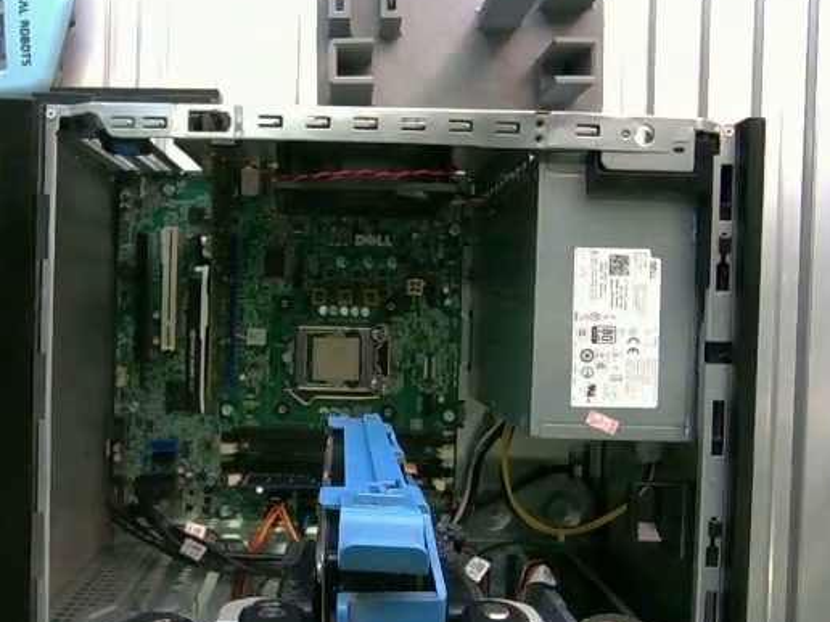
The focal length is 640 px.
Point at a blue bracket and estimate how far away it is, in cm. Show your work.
Location: (382, 521)
Endpoints: (338, 560), (436, 552)
Size in pixels = √((436 − 338)² + (560 − 552)²) = 98 px
Physical size ≈ 2.1 cm
Depth = focal length × physical size ÷ size in pixels = 640 × 2.1 ÷ 98 = 13.7 cm
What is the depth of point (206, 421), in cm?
45.0
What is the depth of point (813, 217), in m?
0.463
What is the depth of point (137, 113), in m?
0.292
